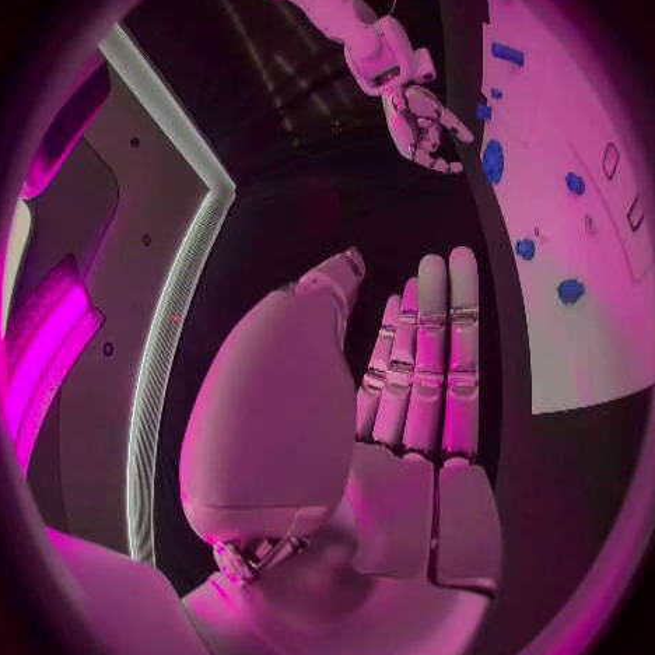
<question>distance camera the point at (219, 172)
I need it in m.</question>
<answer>1.15 m</answer>
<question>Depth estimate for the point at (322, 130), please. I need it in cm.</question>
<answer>104 cm</answer>
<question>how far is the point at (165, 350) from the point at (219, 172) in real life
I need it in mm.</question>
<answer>1108 mm</answer>
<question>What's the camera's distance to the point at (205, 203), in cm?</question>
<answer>112 cm</answer>
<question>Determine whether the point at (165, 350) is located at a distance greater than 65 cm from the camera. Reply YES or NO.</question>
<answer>YES</answer>
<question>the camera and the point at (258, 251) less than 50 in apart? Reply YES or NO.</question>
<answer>YES</answer>
